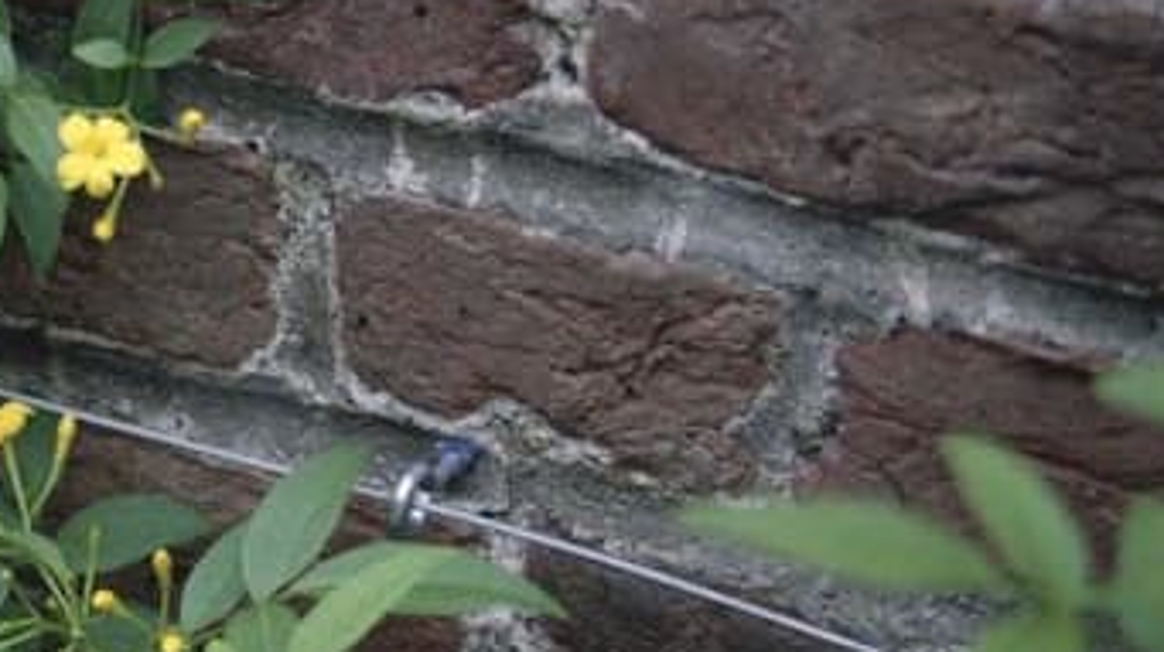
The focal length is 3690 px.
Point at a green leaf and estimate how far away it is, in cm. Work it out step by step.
Location: (855, 544)
Endpoints: (684, 513), (998, 571)
Span in the image = sqrt((998 - 684)^2 + (571 - 513)^2) = 319 px
Physical span ≈ 5.5 cm
Depth = focal length * physical span / span in the image = 3690 * 5.5 / 319 = 63.6 cm
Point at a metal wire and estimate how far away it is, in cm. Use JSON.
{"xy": [363, 489], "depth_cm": 84.1}
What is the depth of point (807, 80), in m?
0.751
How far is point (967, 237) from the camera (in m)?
0.752
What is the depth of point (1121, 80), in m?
0.722
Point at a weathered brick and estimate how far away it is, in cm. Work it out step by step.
Location: (554, 332)
Endpoints: (339, 267), (756, 397)
Span in the image = sqrt((756 - 339)^2 + (397 - 267)^2) = 437 px
Physical span ≈ 9.5 cm
Depth = focal length * physical span / span in the image = 3690 * 9.5 / 437 = 80.2 cm
